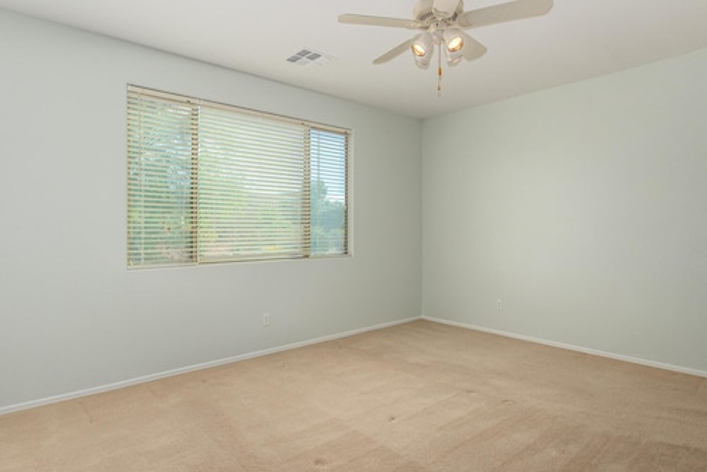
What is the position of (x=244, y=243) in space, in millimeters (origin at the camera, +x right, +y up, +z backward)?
(-1112, -76, -4112)

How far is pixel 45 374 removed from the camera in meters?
2.95

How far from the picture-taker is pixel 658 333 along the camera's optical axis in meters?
3.82

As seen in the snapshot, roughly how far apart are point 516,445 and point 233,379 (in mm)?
2268

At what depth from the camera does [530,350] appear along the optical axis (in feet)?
14.2

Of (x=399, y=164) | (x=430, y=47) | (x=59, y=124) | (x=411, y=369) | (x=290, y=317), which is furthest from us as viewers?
(x=399, y=164)

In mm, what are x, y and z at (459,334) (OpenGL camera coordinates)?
(1299, -1212, -4954)

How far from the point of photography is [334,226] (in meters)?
4.95

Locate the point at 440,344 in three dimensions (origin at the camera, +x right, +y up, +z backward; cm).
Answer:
(97, -122, -453)

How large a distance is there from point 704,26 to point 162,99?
4384mm

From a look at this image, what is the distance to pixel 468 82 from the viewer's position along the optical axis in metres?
4.32

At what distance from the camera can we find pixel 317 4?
282 centimetres

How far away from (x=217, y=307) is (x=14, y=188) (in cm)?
180

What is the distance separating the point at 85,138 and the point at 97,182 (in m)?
0.34

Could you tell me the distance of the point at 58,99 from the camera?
3.03m

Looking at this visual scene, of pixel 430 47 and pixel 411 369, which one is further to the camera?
pixel 411 369

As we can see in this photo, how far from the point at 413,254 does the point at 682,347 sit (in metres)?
3.06

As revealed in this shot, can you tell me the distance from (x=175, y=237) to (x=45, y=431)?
66.9 inches

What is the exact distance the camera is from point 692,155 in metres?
3.64

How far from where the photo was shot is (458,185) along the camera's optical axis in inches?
214

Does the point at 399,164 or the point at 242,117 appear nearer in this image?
the point at 242,117

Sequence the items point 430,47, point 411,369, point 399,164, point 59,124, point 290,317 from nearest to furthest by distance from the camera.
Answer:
point 430,47 → point 59,124 → point 411,369 → point 290,317 → point 399,164

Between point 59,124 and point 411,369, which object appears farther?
point 411,369
